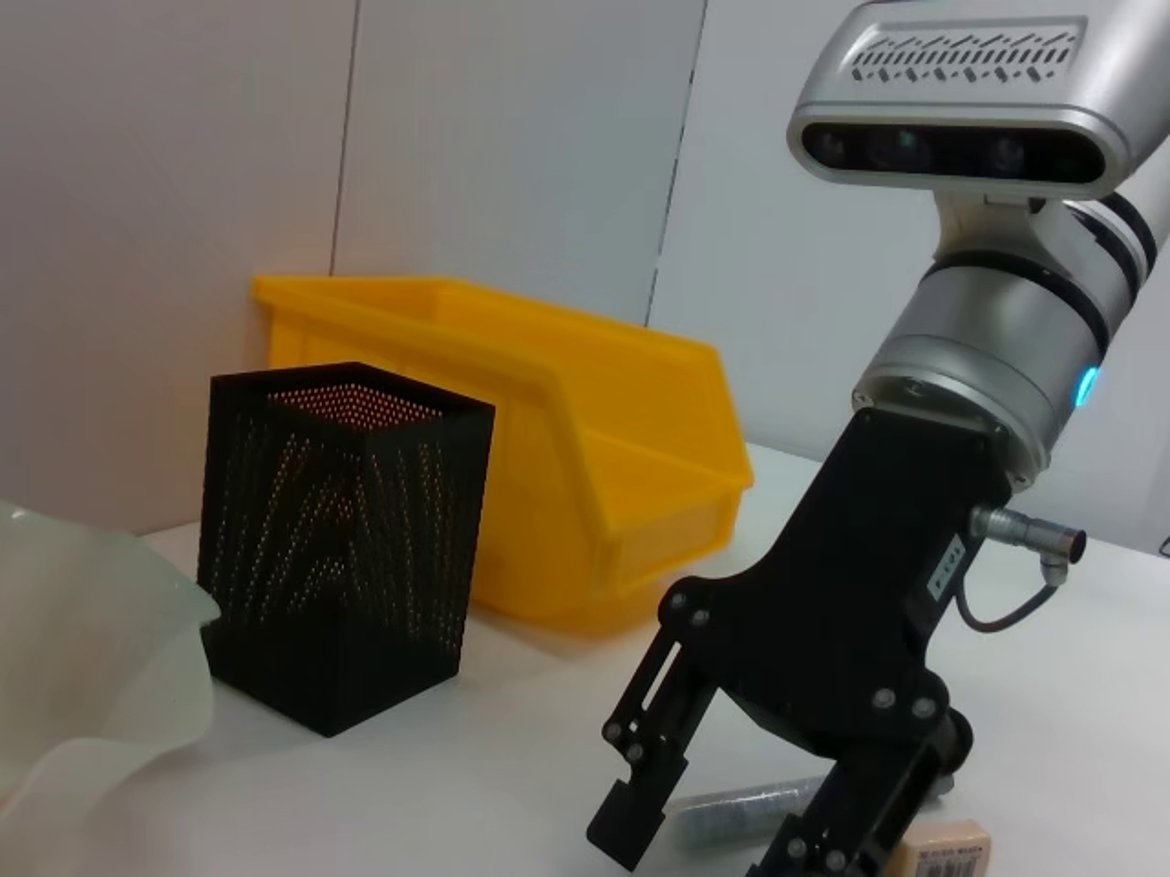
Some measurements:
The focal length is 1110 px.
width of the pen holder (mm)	97
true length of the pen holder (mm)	144
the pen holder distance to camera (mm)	353
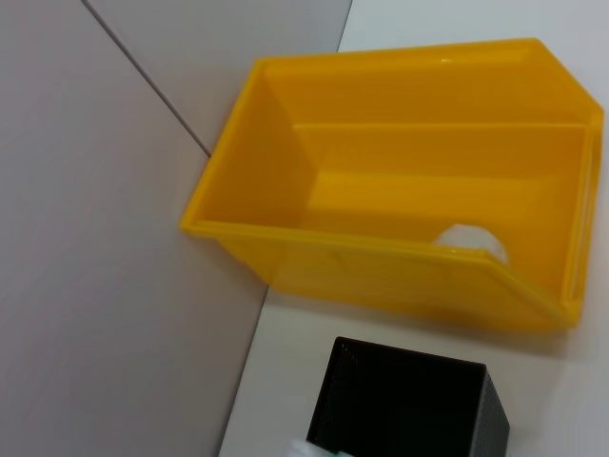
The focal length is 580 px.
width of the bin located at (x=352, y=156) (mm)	231
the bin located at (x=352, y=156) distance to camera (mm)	452
